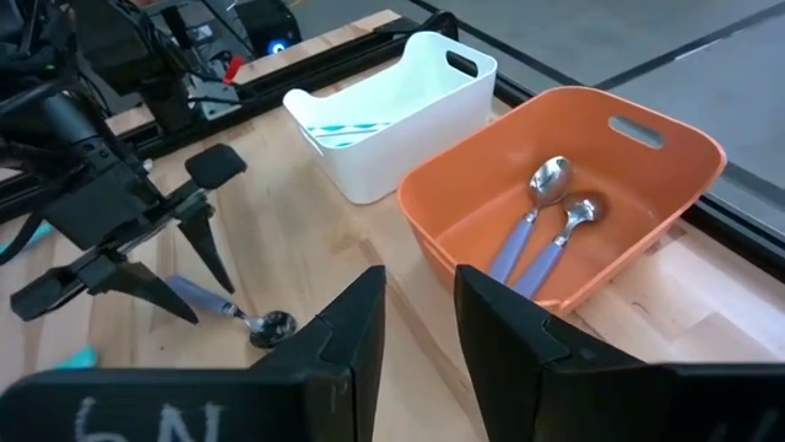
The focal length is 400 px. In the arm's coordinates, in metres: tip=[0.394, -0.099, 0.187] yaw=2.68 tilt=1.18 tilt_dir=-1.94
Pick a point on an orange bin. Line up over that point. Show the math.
Orange bin: pixel (577, 161)
Going straight down, the gripper lands: below the image
Error right in the image ≈ 0.131 m
Error up in the image ≈ 0.240 m
Image right, in the arm's axes = (cos(yaw), sin(yaw)) = (cos(2.68), sin(2.68)) = (-0.895, 0.445)
Image up, in the arm's axes = (-sin(yaw), cos(yaw)) = (-0.445, -0.895)
Move = error right × image right + error up × image up = 0.131 × (-0.895, 0.445) + 0.240 × (-0.445, -0.895) = (-0.224, -0.157) m
New position = tip + move = (0.394, -0.099) + (-0.224, -0.157) = (0.170, -0.256) m
Distance to move = √((-0.224)² + (-0.157)²) = 0.274 m
Lined up to begin with (within 0.02 m)? 0.274 ≥ 0.02, so no
